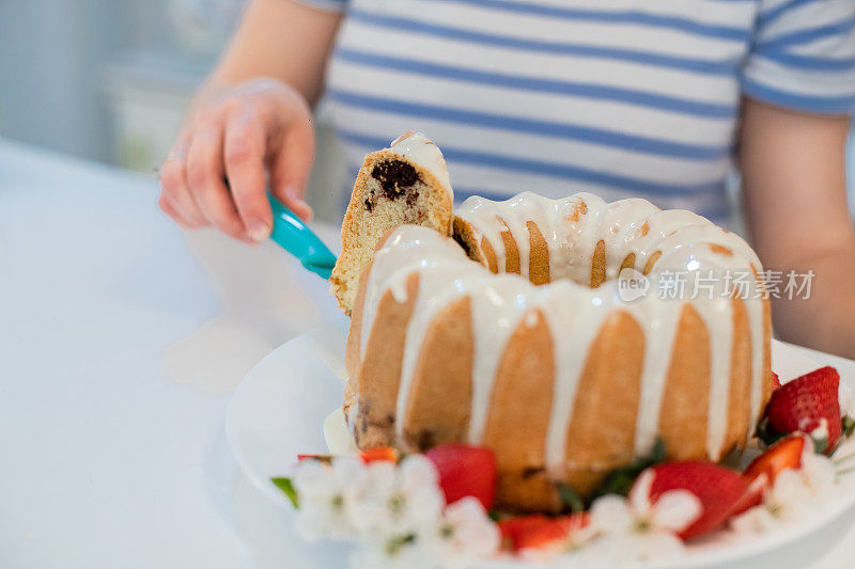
Please tell me the depth of pixel column 625, row 37 as seen from the camera. Use inches.
39.3in.
Give me the range from the camera to the cake slice. Use inches.
25.2in.
Estimate the camera's range to the teal cake server. Use inches.
30.8in.
Say the depth of the bundt cake at column 559, row 338. Use inches.
22.1in.
Quick one: depth of the strawberry at column 702, row 487 in inches?
21.3in.
